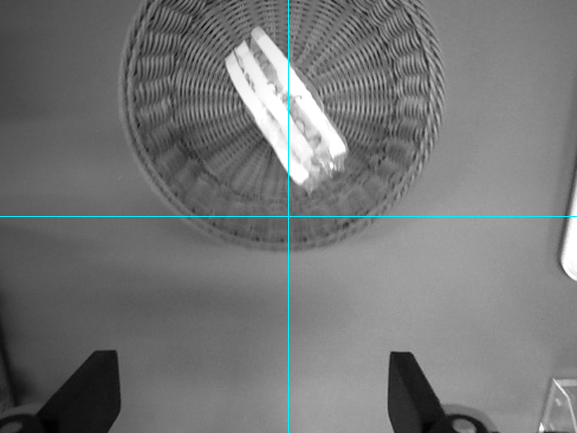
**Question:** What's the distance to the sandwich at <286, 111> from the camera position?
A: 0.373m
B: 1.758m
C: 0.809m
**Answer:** A

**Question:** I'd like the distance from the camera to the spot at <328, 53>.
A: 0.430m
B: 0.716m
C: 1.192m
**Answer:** A

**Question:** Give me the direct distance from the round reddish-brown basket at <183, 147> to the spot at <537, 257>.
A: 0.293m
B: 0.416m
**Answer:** B

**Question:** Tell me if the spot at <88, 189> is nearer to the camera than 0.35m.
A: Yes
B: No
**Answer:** B

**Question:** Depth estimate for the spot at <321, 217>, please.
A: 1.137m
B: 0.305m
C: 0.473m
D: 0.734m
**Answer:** C

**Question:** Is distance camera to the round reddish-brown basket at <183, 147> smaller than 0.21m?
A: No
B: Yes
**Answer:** A

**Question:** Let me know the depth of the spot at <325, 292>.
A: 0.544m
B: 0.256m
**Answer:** A

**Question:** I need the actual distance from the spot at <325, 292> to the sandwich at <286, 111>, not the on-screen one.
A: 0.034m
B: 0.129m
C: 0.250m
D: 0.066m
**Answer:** C

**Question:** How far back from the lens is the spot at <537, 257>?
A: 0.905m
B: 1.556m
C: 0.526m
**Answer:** C

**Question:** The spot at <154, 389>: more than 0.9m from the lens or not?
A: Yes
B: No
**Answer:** B

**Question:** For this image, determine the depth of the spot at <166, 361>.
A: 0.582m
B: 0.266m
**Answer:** A

